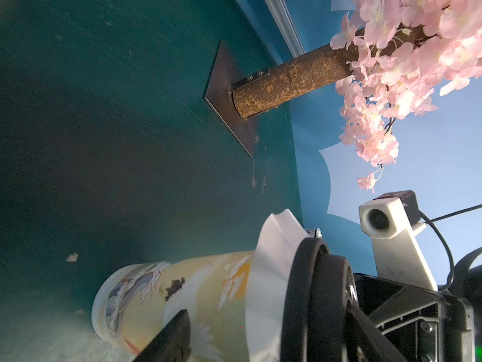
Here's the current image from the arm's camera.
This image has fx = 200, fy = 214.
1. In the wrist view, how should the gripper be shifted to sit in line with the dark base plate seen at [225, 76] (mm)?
71 mm left; 94 mm up
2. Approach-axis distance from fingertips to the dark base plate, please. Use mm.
~322 mm
